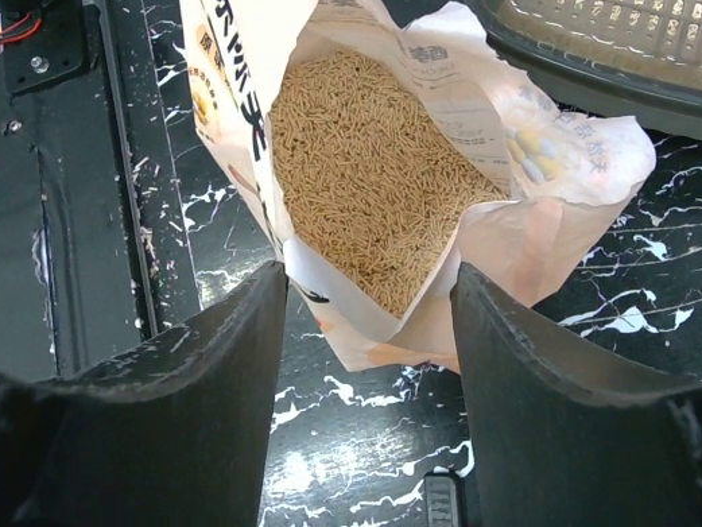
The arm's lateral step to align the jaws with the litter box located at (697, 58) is 16.8 cm to the right.
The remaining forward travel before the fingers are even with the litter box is 15.2 cm.
